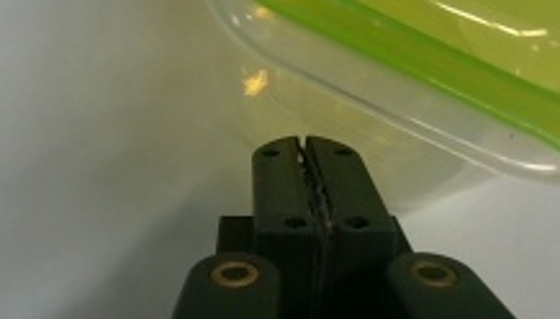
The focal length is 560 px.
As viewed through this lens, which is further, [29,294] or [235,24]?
[235,24]

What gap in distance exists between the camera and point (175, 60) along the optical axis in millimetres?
135

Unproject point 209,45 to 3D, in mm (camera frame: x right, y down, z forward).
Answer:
(-18, -28, 136)

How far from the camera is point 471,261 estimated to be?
12.5 cm

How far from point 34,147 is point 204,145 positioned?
1.44 inches

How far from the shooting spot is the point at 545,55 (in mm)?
175

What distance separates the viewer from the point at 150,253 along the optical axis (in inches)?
4.44

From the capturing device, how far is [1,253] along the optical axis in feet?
0.35

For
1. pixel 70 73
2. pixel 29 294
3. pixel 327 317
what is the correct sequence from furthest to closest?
1. pixel 70 73
2. pixel 29 294
3. pixel 327 317

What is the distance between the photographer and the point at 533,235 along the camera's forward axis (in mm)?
135

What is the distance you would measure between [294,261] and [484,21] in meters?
0.13

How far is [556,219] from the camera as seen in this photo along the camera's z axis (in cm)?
13.9

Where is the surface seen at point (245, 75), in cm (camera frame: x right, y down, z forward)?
(-0.9, -2.0, 13.3)

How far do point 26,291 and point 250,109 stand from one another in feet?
0.20

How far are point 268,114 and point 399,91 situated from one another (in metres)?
0.04

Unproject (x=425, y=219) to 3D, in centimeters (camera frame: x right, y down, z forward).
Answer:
(3.4, 1.4, 13.3)

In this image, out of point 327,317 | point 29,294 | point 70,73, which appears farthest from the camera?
point 70,73

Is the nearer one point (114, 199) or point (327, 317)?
point (327, 317)

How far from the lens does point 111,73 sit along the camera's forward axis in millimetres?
129

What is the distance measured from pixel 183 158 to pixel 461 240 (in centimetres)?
6.5

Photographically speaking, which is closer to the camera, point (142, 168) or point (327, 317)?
point (327, 317)

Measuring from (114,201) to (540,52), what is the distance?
0.444ft

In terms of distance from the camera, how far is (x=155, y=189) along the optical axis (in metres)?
0.12
